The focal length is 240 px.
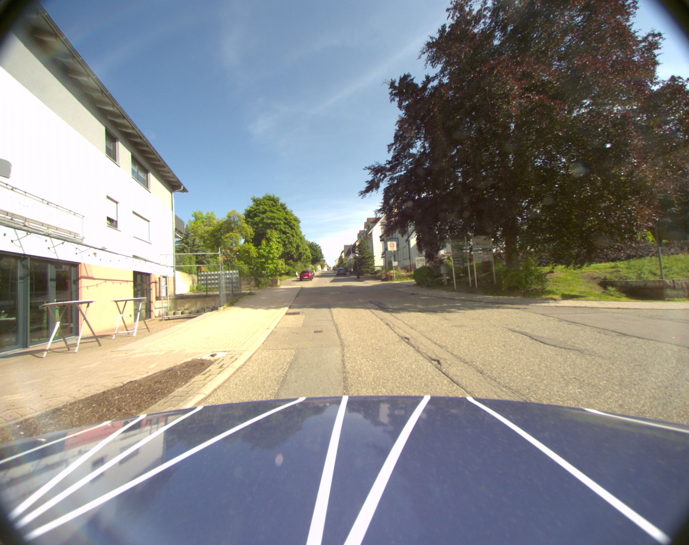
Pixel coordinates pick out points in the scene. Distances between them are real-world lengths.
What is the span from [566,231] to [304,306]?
11.1 meters

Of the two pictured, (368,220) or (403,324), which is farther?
(368,220)

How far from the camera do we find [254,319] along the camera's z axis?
27.4ft

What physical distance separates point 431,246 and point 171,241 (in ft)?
57.0

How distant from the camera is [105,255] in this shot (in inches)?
317

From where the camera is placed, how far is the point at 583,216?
8515 mm

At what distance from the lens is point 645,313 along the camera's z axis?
752 cm

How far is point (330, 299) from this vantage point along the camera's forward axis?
43.2ft

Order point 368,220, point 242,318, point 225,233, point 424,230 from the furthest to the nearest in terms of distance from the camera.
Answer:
point 368,220
point 225,233
point 424,230
point 242,318

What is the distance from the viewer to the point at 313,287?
21.6 meters

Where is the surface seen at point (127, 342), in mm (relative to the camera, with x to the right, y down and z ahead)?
(-6372, 1960, 7067)

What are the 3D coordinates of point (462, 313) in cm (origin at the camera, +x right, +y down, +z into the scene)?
(392, 129, 814)

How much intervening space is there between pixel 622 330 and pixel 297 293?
1439cm

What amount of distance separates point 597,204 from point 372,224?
3796cm

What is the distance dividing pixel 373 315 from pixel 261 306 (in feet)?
19.0

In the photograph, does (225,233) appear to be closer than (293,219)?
Yes

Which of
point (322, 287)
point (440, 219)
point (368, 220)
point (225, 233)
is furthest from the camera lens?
point (368, 220)

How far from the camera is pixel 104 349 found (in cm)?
627

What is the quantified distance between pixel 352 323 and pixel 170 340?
4737mm

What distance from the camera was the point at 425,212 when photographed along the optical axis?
13.4 meters

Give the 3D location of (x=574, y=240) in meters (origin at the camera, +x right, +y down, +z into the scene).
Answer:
(8.95, -1.35, 9.48)

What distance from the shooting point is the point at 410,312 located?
8806mm

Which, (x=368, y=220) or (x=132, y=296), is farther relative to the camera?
(x=368, y=220)
